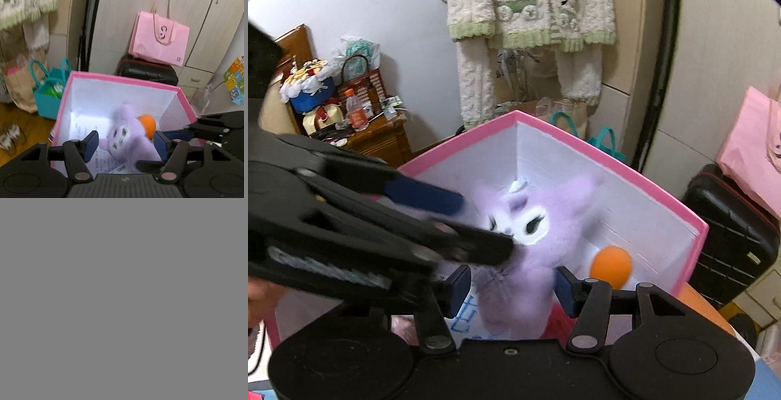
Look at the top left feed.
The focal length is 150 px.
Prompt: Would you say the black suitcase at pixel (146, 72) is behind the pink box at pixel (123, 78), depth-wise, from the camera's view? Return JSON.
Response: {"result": true}

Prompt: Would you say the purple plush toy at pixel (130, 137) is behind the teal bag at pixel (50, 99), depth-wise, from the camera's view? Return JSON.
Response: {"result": false}

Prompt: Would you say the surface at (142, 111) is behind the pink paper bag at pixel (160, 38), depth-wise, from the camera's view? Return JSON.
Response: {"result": false}

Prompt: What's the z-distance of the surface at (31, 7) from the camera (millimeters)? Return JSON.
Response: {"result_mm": 521}

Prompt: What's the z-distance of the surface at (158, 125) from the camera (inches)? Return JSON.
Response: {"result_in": 12.8}

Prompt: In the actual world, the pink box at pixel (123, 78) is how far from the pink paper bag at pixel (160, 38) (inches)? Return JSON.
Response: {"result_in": 24.4}

